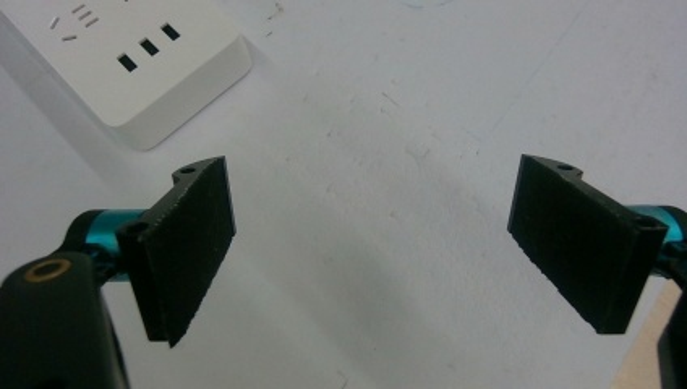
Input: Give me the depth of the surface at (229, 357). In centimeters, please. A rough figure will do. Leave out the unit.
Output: 17
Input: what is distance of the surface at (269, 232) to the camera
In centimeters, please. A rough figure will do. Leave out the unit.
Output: 19
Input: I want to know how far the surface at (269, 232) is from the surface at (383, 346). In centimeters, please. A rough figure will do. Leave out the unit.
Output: 8
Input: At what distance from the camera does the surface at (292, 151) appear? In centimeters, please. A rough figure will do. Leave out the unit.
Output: 20
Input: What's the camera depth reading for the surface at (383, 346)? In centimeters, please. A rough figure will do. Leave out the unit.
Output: 17
